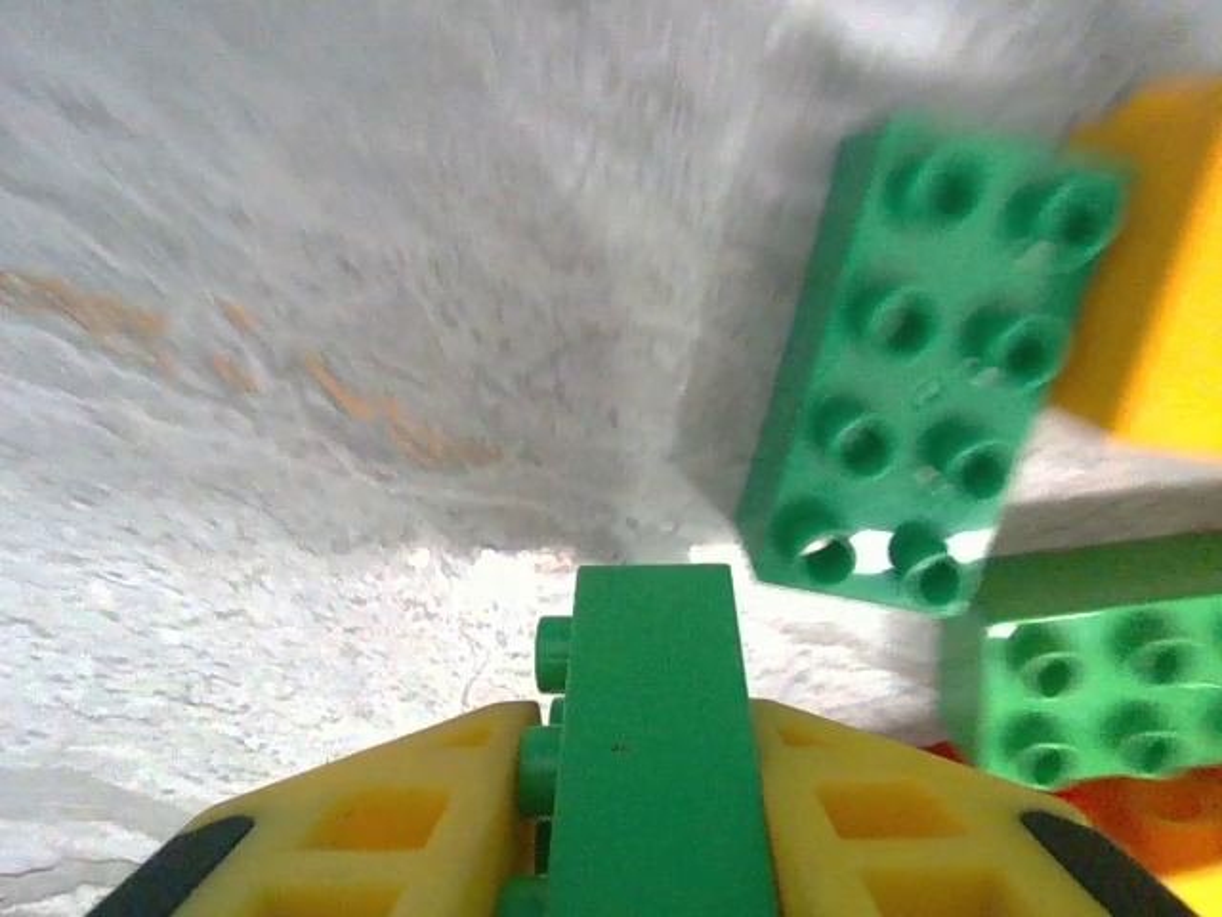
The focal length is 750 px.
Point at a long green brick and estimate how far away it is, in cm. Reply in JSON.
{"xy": [659, 830], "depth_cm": 6.4}
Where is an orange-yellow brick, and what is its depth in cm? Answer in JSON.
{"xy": [1142, 373], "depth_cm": 8.5}
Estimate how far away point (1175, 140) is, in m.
0.08
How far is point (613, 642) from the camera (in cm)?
8.4
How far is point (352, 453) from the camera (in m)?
0.12
